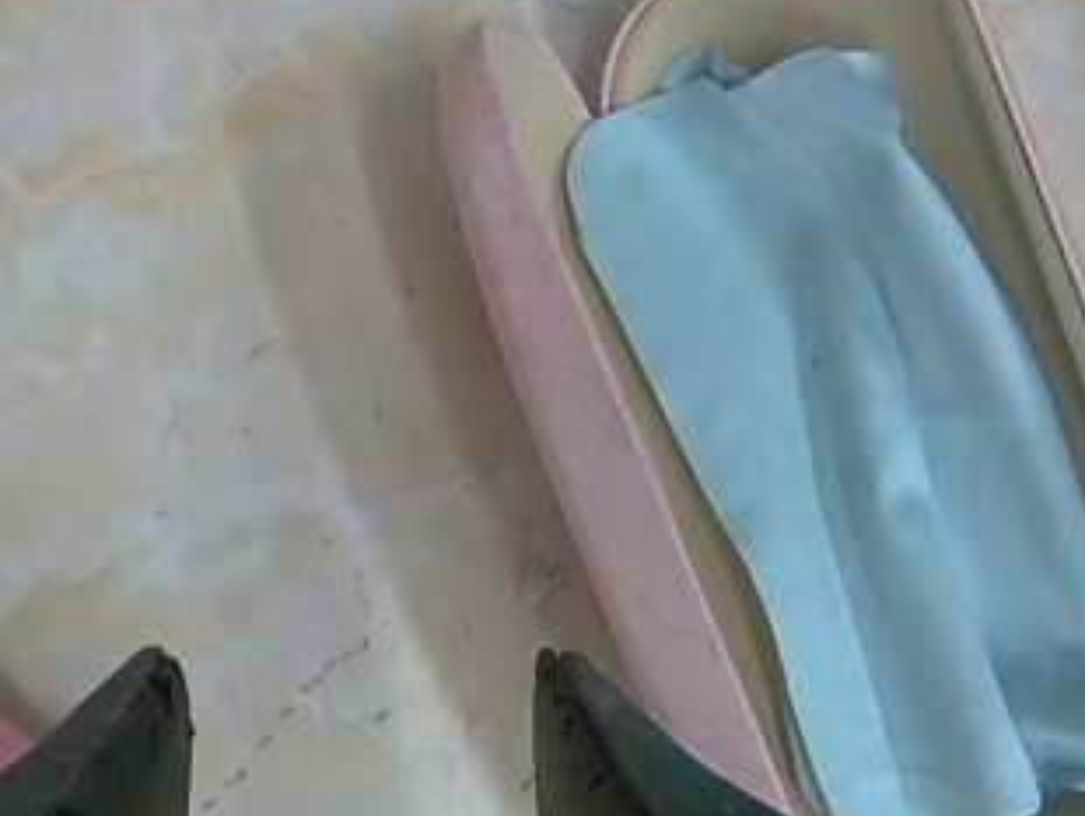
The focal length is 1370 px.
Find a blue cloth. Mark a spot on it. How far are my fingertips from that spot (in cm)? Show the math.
Where the fingertips would meet: pixel (362, 690), depth ≈ 14.9 cm
Blue cloth: pixel (831, 344), depth ≈ 22.8 cm
Forward = object depth - fingertip depth = 22.8 - 14.9 = 7.9 cm
Right of the fingertips ≈ 7.9 cm
Down from the fingertips ≈ -4.7 cm
Straight-line distance = sqrt(forward^2 + right^2 + down^2) = sqrt(7.9^2 + 7.9^2 + (-4.7)^2) = 12.1 cm
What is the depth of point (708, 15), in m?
0.223
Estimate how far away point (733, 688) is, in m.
0.224
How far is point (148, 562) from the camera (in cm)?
21.7
